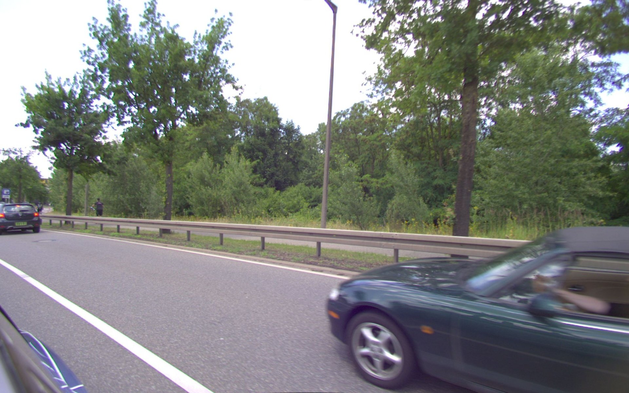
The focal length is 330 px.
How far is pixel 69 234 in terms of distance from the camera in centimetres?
1604

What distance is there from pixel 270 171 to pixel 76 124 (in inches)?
581

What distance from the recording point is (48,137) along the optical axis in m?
19.6

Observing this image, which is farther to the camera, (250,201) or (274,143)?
(274,143)

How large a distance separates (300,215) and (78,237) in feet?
41.3

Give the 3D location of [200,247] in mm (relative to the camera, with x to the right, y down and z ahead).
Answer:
(-3349, 1541, 10014)

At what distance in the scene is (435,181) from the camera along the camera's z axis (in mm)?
18264

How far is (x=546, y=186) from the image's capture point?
1245 cm

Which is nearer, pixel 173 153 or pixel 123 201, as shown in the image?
pixel 173 153

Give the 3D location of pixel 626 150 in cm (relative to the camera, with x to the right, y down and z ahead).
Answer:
(1395, -192, 1441)

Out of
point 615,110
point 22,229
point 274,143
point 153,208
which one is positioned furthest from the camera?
point 274,143

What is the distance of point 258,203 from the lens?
81.9 feet

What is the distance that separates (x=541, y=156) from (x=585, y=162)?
2672mm

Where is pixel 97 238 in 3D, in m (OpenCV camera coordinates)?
(-9.10, 1.78, 13.98)

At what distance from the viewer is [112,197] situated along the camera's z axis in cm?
3431

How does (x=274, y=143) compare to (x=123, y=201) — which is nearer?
(x=123, y=201)

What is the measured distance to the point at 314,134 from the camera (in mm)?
50212

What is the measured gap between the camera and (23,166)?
27911 millimetres

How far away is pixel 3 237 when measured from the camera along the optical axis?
15.1 metres

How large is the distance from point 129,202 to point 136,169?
2.79 m

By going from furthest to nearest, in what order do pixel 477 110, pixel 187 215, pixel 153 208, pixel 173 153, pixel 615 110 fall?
pixel 187 215 > pixel 153 208 > pixel 615 110 > pixel 173 153 > pixel 477 110

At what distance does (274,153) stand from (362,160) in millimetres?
10977

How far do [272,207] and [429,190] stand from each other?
1137cm
